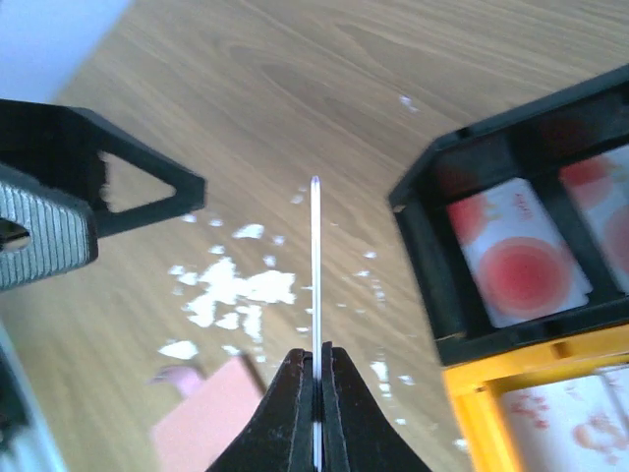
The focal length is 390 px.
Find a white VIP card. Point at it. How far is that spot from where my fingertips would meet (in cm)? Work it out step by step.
Where the fingertips would meet: at (318, 369), depth: about 9.6 cm
White VIP card: at (527, 274), depth: about 24.5 cm
Ahead = object depth - fingertip depth = 24.5 - 9.6 = 14.9 cm
Right of the fingertips: about 13.5 cm
Down from the fingertips: about -0.9 cm
Distance = sqrt(ahead^2 + right^2 + down^2) = sqrt(14.9^2 + 13.5^2 + (-0.9)^2) = 20.1 cm
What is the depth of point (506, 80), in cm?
29.8
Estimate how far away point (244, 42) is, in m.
0.424
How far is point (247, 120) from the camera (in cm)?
38.7
